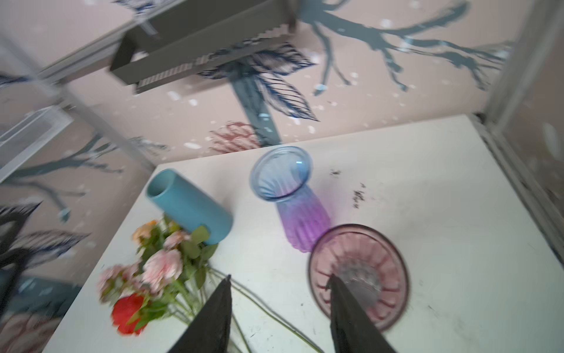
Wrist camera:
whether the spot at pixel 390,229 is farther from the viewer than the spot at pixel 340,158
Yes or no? no
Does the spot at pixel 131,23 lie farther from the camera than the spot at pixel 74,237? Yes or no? no
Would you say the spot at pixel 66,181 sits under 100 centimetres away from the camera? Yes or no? yes
